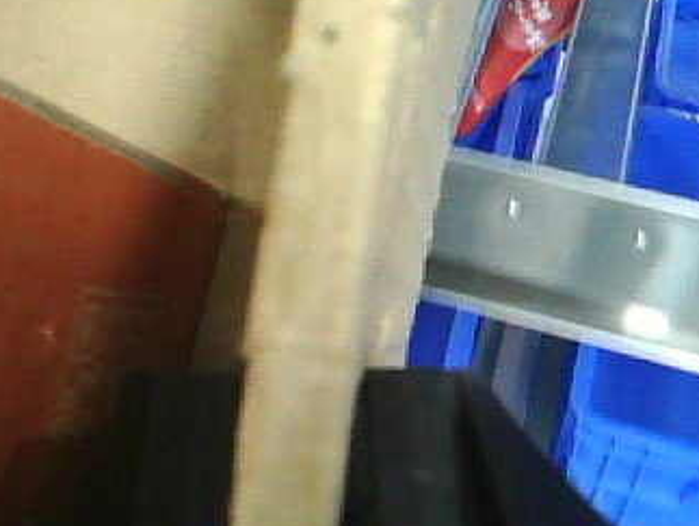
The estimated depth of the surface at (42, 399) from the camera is 14.1 cm.
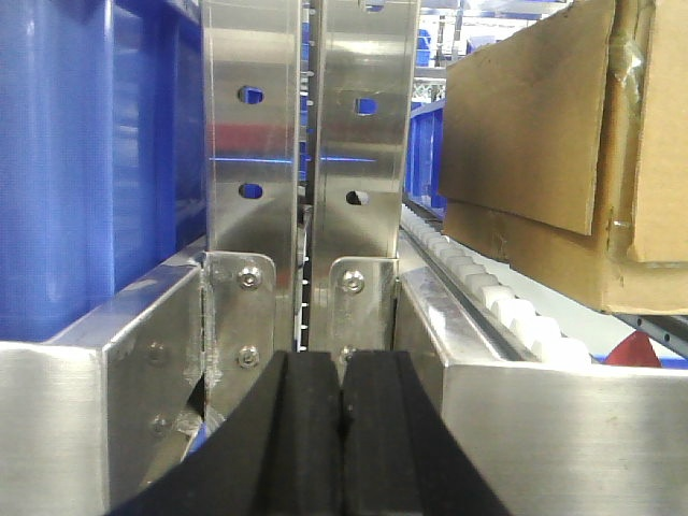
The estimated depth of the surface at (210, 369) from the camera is 29.7 cm.
